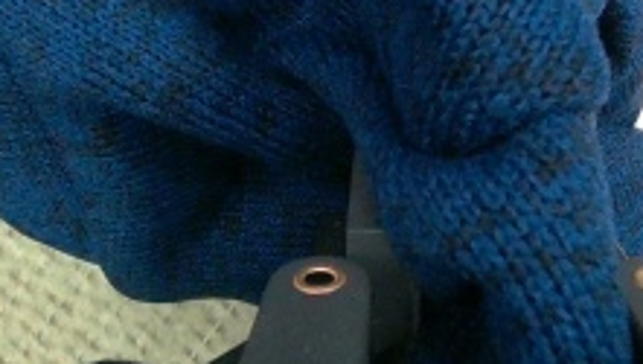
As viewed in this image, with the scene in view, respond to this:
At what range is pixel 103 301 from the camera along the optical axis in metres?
0.375

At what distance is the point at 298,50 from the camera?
9.6 centimetres

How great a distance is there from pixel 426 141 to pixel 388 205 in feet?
0.033

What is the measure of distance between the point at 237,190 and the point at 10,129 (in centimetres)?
4.0

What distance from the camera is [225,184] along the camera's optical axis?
126 mm

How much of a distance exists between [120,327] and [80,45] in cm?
30.4

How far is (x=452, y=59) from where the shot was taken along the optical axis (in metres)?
0.071

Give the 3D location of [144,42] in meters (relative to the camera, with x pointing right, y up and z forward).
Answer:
(-0.026, 0.021, 0.095)

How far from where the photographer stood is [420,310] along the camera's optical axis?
0.082 meters

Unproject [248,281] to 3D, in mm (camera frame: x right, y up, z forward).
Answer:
(-14, -20, 134)

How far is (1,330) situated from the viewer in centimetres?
38.3

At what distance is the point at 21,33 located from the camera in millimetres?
97

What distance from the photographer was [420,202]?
0.077 meters

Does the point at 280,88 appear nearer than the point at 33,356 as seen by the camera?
Yes

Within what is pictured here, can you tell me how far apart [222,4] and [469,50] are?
0.044 m

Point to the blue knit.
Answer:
(362,39)

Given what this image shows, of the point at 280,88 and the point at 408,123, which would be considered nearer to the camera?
the point at 408,123

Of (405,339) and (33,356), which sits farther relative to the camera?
(33,356)
